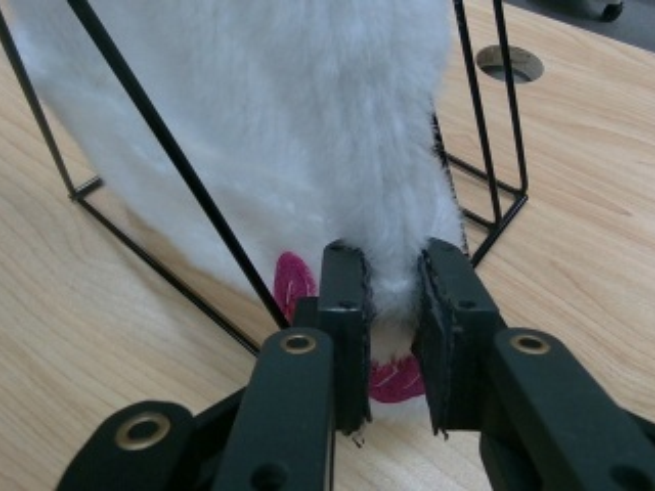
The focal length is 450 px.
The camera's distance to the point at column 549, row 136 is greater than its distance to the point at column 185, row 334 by 7 cm.
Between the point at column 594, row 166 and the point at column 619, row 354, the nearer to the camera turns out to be the point at column 619, row 354.
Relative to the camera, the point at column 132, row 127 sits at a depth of 17 cm.
